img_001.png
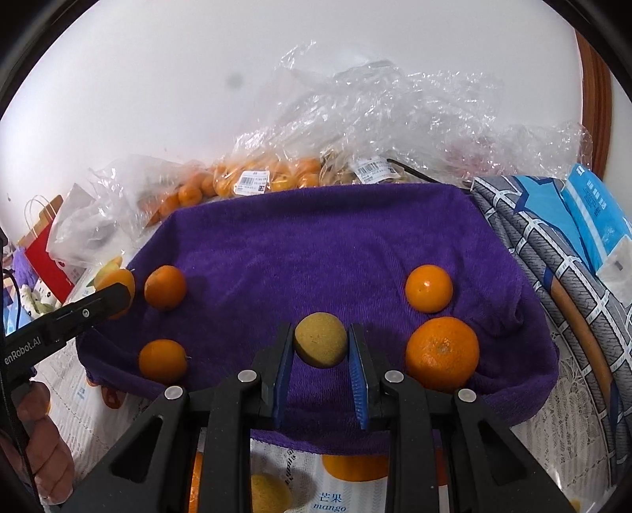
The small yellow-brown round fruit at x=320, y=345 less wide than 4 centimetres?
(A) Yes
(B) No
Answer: A
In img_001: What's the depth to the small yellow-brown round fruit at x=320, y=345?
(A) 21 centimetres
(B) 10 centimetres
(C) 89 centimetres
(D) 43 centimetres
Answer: B
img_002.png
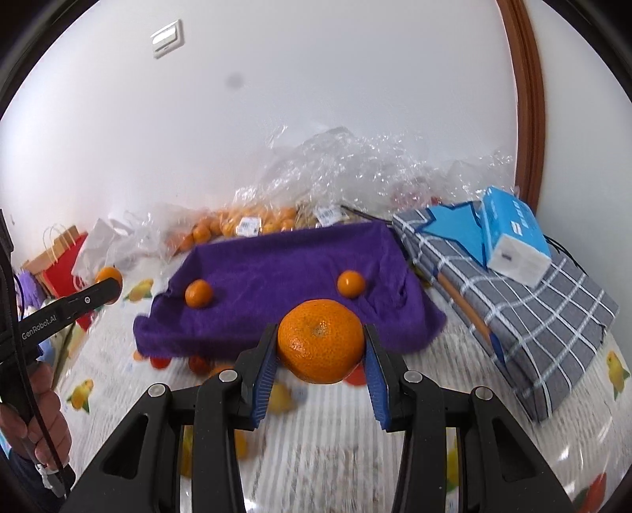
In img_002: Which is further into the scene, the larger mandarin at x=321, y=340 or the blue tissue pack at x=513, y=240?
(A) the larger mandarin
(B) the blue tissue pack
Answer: B
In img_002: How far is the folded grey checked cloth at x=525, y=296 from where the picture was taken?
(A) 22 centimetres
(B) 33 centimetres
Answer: A
